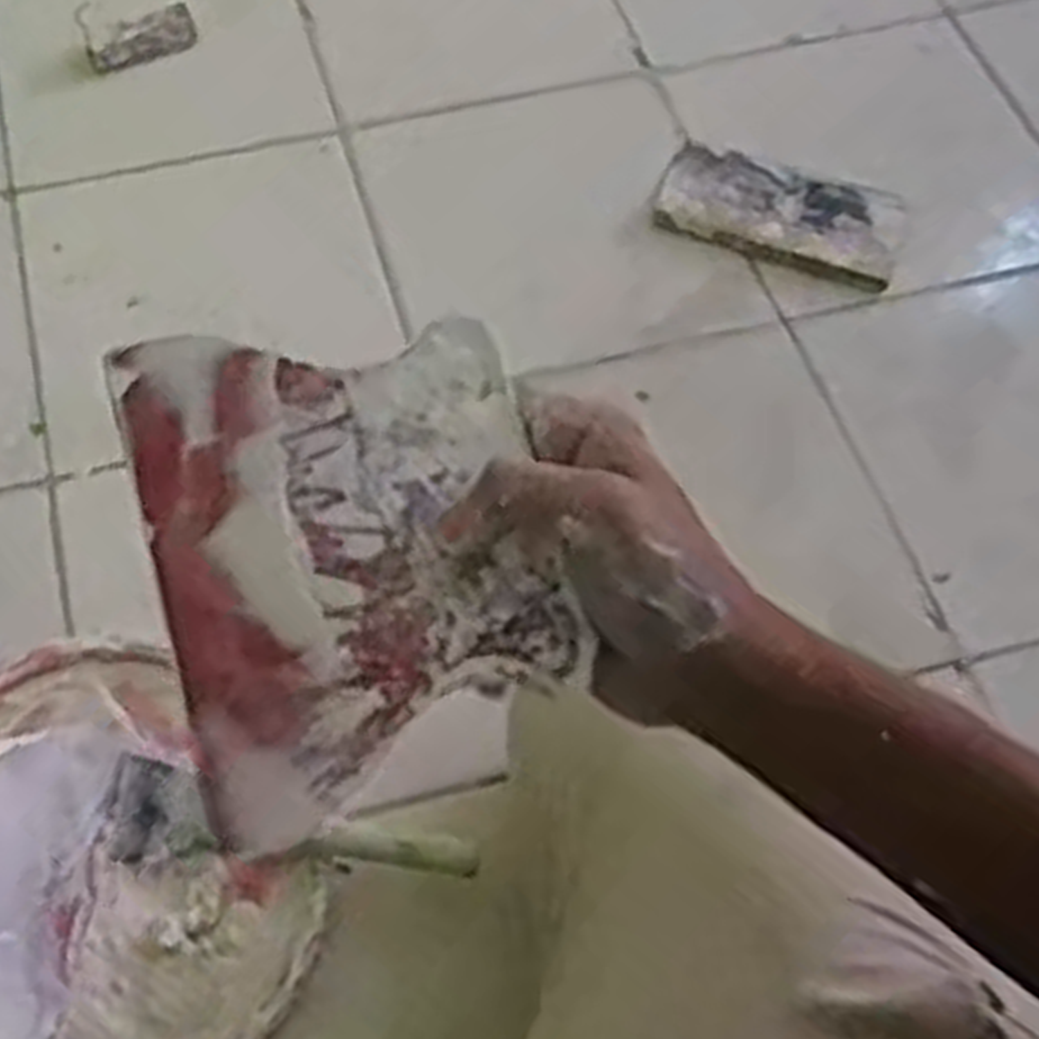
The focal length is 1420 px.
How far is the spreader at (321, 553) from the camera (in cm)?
47.1
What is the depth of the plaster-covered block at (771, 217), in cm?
120.3
